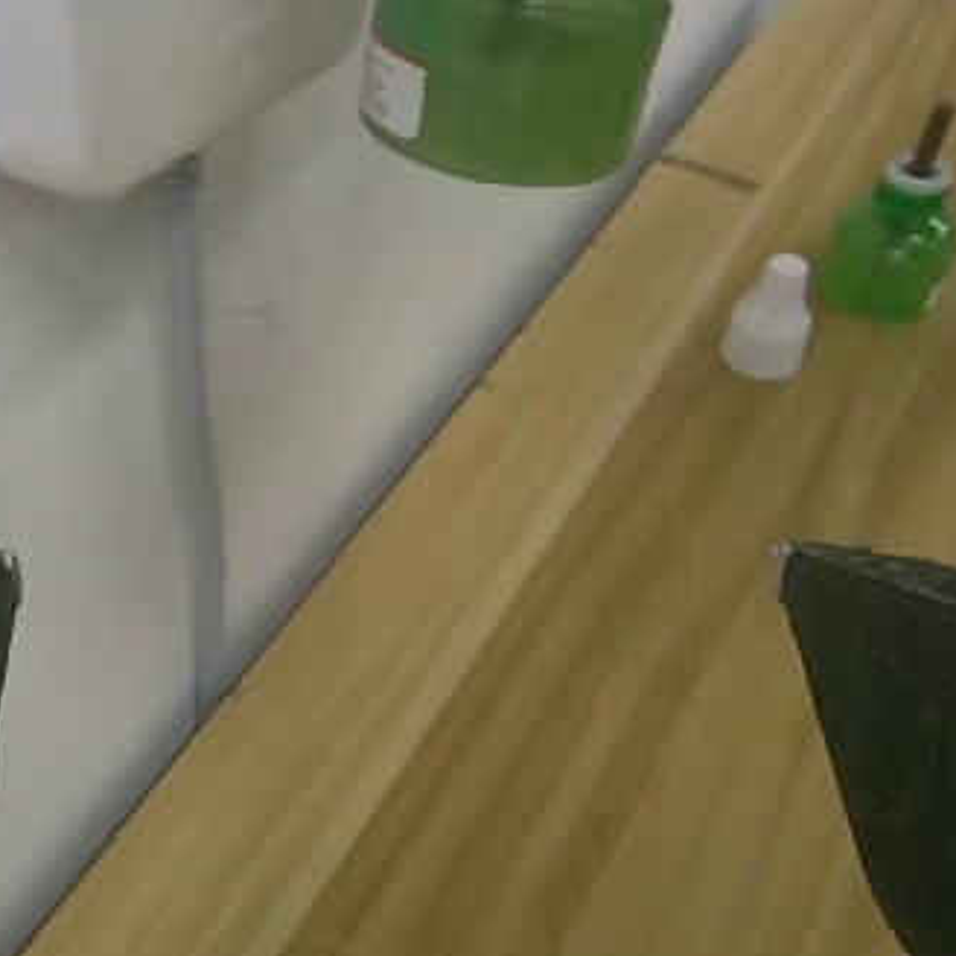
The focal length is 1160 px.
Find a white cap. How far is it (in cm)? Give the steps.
Pixel: (770, 319)
Edge pixels: (752, 378), (794, 253)
Size in the image = sqrt((794 - 752)^2 + (378 - 253)^2) = 132 px
Physical size ≈ 4.5 cm
Depth = focal length * physical size / size in the image = 1160 * 4.5 / 132 = 39.5 cm
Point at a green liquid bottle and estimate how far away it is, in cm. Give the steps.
Pixel: (520, 33)
Edge pixels: (373, 5), (651, 72)
Size in the image = sqrt((651 - 373)^2 + (72 - 5)^2) = 286 px
Physical size ≈ 4.3 cm
Depth = focal length * physical size / size in the image = 1160 * 4.3 / 286 = 17.4 cm
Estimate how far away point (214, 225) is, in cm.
24.3
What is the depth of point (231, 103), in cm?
19.7
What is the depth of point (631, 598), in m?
0.34
